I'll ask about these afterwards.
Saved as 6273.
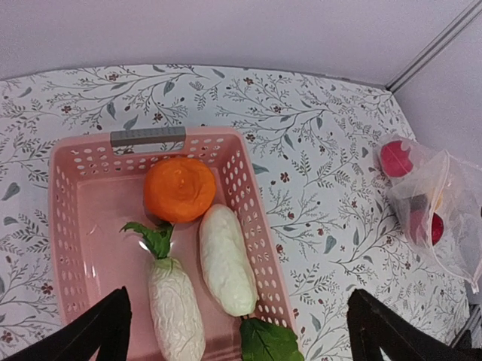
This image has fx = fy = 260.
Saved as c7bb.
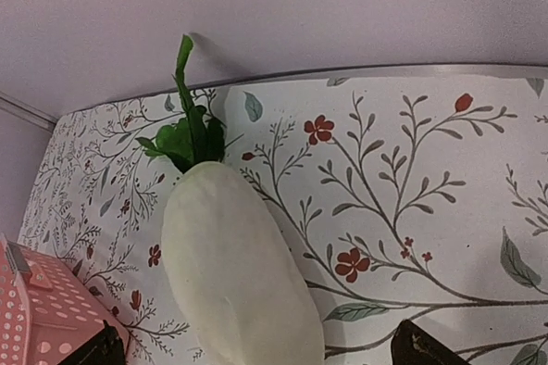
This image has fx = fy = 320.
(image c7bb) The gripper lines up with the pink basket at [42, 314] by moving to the left.
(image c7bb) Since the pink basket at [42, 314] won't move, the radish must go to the left in the image to meet it.
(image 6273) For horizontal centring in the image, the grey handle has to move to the right.
